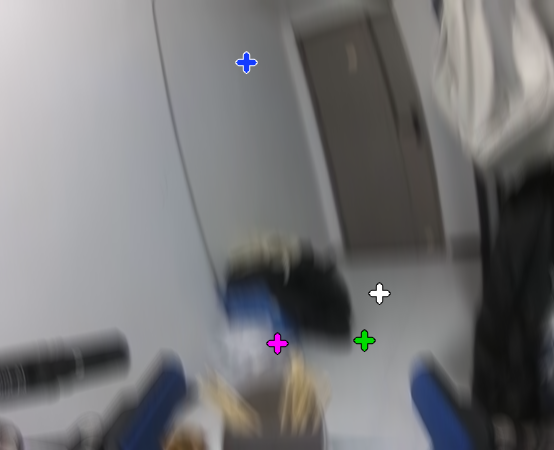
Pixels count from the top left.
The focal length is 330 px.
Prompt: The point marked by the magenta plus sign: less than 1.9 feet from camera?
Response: no

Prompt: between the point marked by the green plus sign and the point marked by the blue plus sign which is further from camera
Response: point marked by the blue plus sign

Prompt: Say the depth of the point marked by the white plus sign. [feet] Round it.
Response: 6

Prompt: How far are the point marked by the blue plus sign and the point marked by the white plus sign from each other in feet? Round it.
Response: 6

